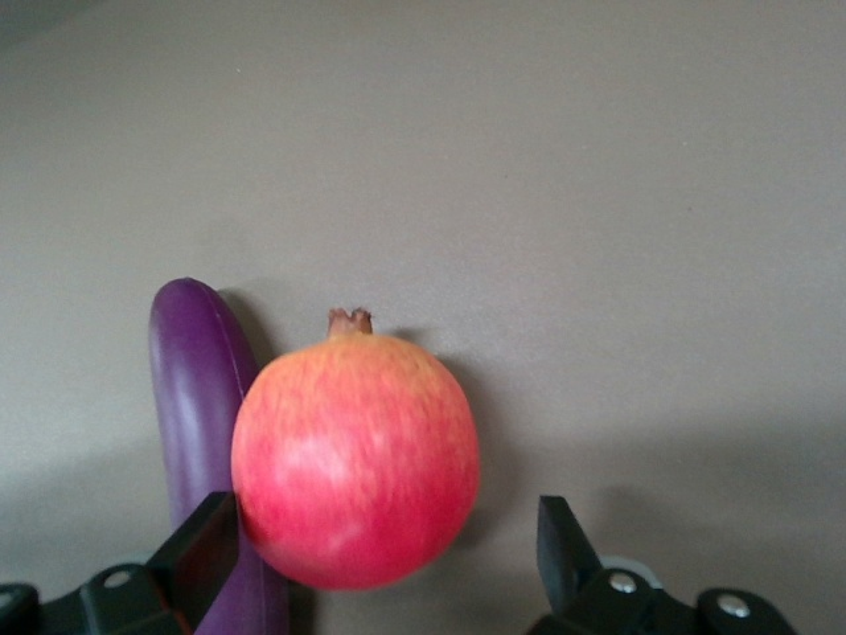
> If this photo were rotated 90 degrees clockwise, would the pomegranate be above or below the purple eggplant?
Below.
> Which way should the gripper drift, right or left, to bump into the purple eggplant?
Left.
